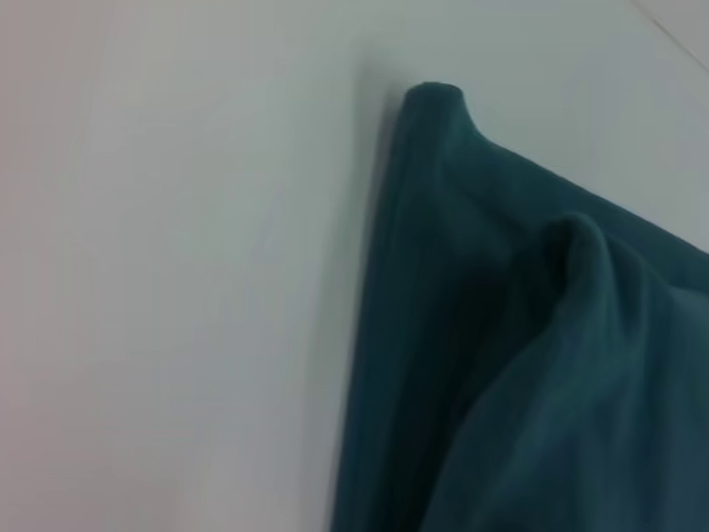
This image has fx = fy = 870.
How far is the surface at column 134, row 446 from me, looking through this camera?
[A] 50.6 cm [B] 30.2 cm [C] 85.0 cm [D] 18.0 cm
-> D
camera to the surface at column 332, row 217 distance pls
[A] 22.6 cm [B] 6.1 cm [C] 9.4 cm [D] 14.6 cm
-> A
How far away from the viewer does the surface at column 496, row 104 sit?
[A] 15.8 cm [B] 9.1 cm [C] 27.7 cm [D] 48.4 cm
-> C
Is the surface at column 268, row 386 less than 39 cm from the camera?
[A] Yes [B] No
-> A
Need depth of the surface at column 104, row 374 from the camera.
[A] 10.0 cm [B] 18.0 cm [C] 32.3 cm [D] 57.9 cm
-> B
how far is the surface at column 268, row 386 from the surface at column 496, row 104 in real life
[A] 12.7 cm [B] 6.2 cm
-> A
